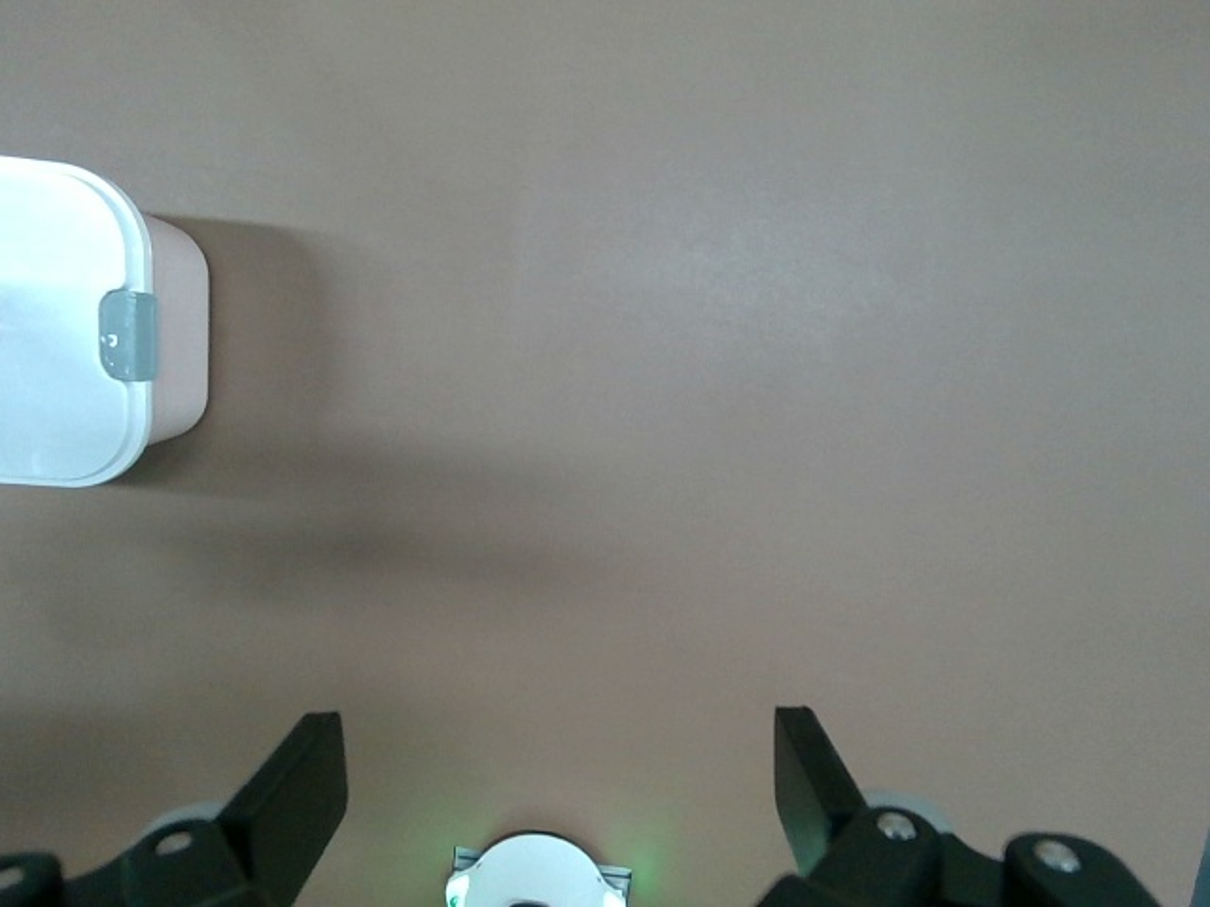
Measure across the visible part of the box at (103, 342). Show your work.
Real span ≈ 22.4 cm
Opposite edges: (103, 180), (103, 482)
Span in pixels = 482 - 180 = 302 px
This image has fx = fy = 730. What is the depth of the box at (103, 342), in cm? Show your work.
Distance from the camera = focal length · real span / span in pixels = 730 · 22.4 / 302 = 54.1 cm
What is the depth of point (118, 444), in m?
0.544
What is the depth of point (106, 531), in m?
0.717
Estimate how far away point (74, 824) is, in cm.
76.8
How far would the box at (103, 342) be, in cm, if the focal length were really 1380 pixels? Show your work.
Distance from the camera = focal length · real span / span in pixels = 1380 · 22.4 / 302 = 102.4 cm
